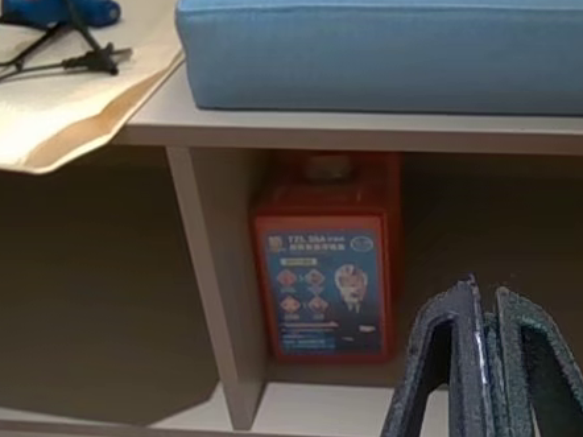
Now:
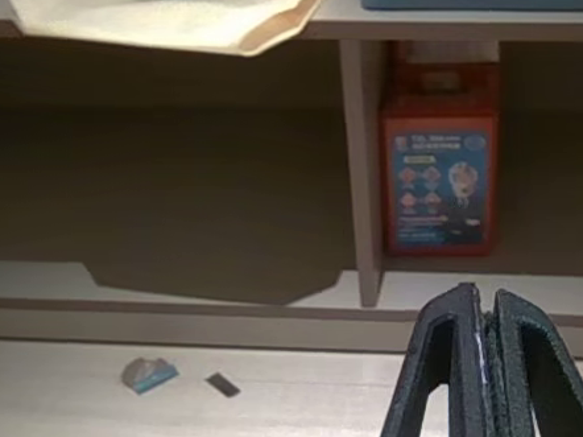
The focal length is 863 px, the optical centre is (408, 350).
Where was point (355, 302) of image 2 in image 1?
[226, 424]
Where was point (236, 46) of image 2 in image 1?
[24, 162]
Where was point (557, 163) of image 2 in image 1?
[481, 244]
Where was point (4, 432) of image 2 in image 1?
out of view
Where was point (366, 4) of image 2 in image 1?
[199, 103]
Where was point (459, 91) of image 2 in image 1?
[348, 180]
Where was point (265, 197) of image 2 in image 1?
[145, 284]
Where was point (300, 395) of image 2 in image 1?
out of view
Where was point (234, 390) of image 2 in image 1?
out of view
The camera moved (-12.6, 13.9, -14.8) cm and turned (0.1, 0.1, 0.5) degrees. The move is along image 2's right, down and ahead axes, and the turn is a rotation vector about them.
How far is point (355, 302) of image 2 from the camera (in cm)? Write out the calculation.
In image 1: (226, 424)
Lens distortion: small
Without the rotation = (226, 424) rotated by (-0.1, -0.1, -0.5) degrees = (225, 427)
Shift in x = 225 - 355 = -130 px
Pixels from centre = 225 - 408 = -183 px
Depth = (focal length · move right - pixels from centre · move ahead) / shift = (863 · (-12.6) - (-183) · (-14.8)) / (-130) = (-10873.8 - 2708.4) / (-130) = -13582.2 / (-130) = 104.5 cm
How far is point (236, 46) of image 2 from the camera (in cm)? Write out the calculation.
In image 1: (24, 162)
Lens distortion: small
Without the rotation = (24, 162) rotated by (-0.1, -0.1, -0.5) degrees = (21, 167)
Shift in x = 21 - 236 = -215 px
Pixels from centre = 21 - 408 = -387 px
Depth = (focal length · move right - pixels from centre · move ahead) / shift = (863 · (-12.6) - (-387) · (-14.8)) / (-215) = (-10873.8 - 5727.6) / (-215) = -16601.4 / (-215) = 77.2 cm
